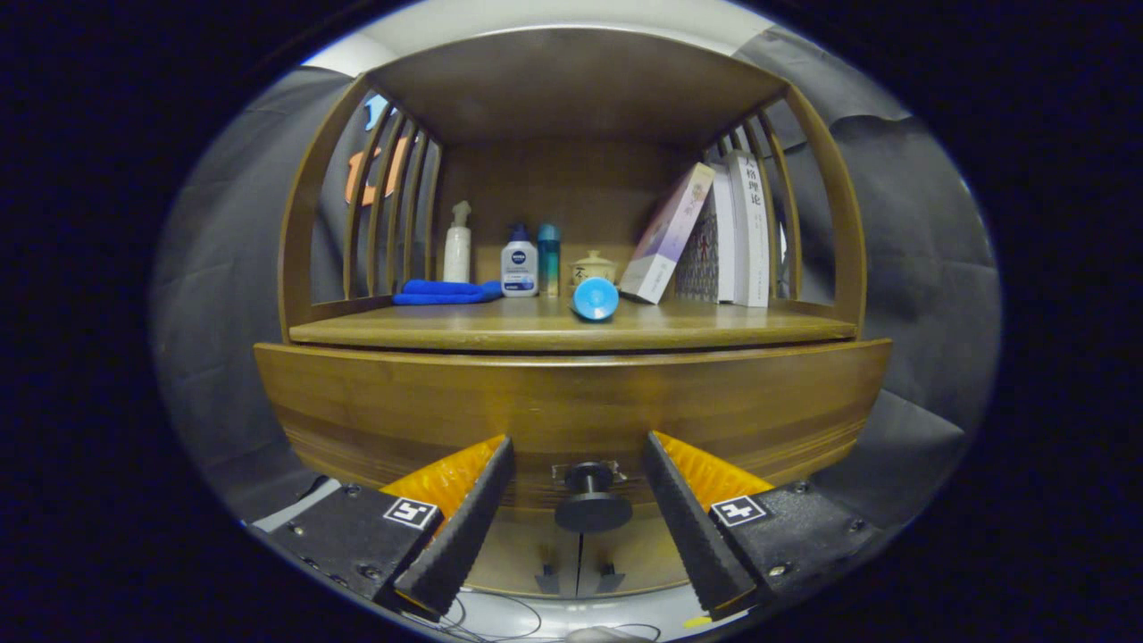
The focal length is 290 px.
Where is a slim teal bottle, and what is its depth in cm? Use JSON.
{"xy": [549, 233], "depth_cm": 45.6}
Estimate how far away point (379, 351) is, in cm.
15.3
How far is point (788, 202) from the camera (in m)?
0.256
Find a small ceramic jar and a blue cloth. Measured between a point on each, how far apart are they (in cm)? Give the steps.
Small ceramic jar: pixel (593, 266), depth: about 42.0 cm
Blue cloth: pixel (422, 293), depth: about 35.1 cm
Offset across the image: about 24.1 cm
Depth offset = 42.0 - 35.1 = 6.9 cm
Straight-line distance = sqrt(offset across the image^2 + depth offset^2) = sqrt(24.1^2 + 6.9^2) = 25.1 cm
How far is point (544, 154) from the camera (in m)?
0.455
